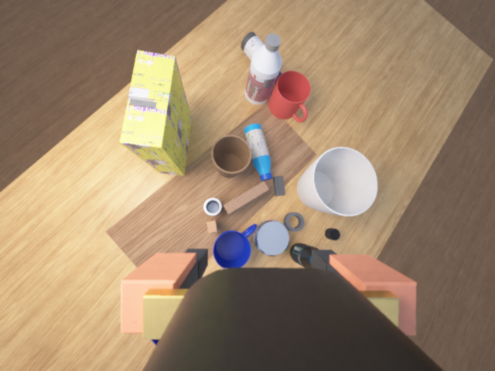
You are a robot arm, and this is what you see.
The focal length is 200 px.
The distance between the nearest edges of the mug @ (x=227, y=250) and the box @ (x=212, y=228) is 1.0cm.
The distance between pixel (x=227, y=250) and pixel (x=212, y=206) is 11.0cm.
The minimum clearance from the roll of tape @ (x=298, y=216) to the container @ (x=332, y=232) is 6.8cm.
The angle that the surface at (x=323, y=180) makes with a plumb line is 89 deg.
